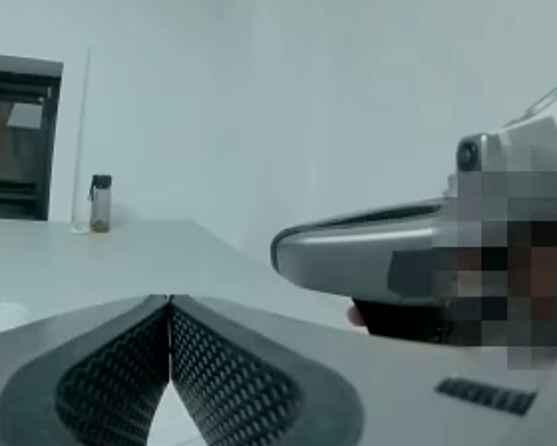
<question>Could you estimate how far point <46, 20> is from the camera?</question>
<answer>Around 0.674 m</answer>
<question>Distance of point <315, 82> from the lens?</question>
<answer>Around 0.997 m</answer>
<question>Is point <315, 255> or point <94, 162> the nearer one?</question>
<answer>Point <315, 255></answer>
